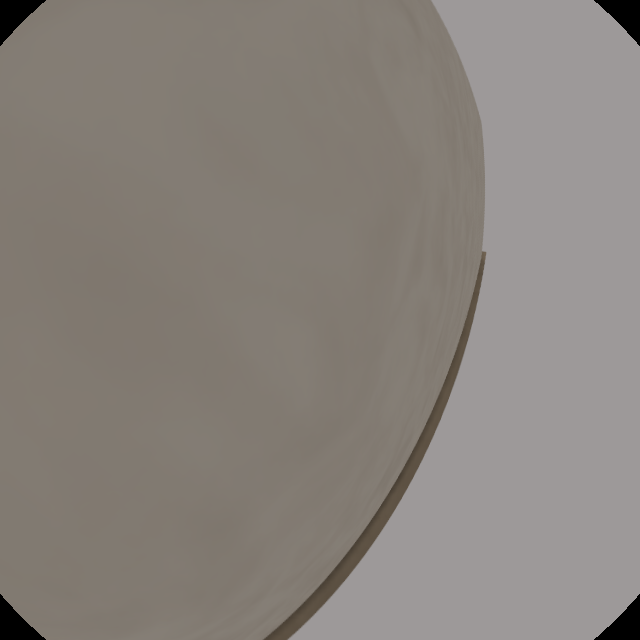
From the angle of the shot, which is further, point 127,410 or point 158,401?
point 158,401

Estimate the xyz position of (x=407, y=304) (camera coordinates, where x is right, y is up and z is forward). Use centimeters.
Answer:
(20.0, 3.5, 55.7)

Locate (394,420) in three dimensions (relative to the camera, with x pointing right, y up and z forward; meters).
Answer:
(0.243, -0.328, 0.759)

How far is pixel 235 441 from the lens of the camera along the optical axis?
22.3cm

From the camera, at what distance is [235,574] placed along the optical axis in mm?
262

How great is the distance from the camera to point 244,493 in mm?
248

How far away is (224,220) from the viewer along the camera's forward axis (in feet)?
0.547

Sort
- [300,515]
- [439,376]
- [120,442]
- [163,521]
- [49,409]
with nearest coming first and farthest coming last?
1. [49,409]
2. [120,442]
3. [163,521]
4. [300,515]
5. [439,376]

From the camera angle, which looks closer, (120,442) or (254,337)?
(120,442)

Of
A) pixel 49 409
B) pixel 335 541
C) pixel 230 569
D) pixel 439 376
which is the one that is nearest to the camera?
pixel 49 409

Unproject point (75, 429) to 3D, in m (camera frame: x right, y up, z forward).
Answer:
(-0.159, -0.071, 0.099)

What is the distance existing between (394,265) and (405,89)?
0.393 meters

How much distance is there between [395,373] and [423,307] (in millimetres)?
223

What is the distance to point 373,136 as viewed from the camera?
296mm

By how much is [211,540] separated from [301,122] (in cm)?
48.1

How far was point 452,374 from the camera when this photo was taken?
2214mm

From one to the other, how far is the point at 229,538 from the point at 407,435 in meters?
1.091

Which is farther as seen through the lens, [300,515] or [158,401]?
[300,515]

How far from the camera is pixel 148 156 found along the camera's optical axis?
10.7 centimetres

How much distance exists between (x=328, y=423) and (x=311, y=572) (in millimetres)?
844

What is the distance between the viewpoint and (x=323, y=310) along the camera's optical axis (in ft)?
0.963

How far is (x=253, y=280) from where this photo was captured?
0.666 feet

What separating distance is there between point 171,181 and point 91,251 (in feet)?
0.217
